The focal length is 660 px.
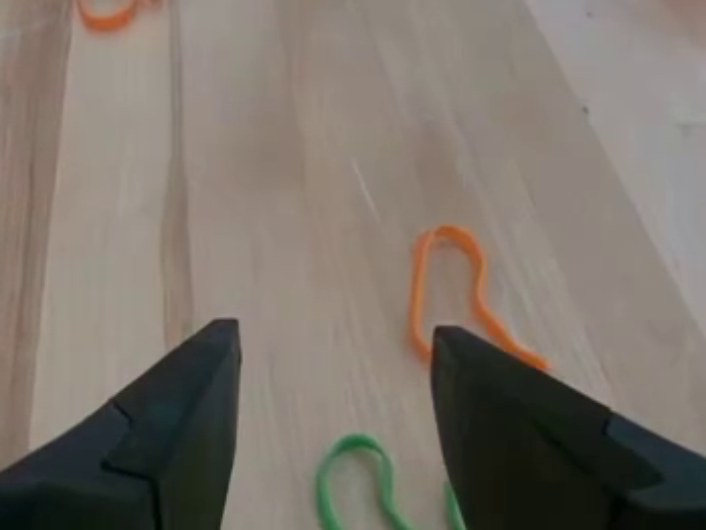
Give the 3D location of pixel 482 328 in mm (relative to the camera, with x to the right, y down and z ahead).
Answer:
(44, 22, 234)

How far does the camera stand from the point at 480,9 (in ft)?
1.14

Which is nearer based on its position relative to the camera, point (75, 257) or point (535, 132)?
point (75, 257)

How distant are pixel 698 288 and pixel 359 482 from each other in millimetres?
162

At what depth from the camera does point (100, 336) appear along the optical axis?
0.20 meters

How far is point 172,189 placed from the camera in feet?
0.77

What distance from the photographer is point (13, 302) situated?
0.639 feet

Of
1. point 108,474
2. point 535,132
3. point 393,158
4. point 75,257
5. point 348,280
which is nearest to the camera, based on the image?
point 108,474

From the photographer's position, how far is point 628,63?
1.146 ft

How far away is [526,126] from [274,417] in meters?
0.18

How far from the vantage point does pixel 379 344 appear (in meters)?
0.22

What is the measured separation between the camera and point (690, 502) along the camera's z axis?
0.06m

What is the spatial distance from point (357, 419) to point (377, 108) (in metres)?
0.14

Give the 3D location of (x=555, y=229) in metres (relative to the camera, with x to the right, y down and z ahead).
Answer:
(0.079, -0.014, 0.270)

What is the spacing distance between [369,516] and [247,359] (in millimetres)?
58

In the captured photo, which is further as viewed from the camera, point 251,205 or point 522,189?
point 522,189

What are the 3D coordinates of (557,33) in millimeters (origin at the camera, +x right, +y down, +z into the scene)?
(106, -122, 351)

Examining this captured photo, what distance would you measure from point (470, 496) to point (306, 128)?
19.9 centimetres

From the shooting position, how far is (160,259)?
21.7 cm

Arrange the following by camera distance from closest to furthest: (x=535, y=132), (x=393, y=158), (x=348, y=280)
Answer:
(x=348, y=280), (x=393, y=158), (x=535, y=132)

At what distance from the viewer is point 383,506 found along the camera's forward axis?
191mm

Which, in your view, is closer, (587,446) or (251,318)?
(587,446)

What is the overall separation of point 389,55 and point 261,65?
0.06 meters
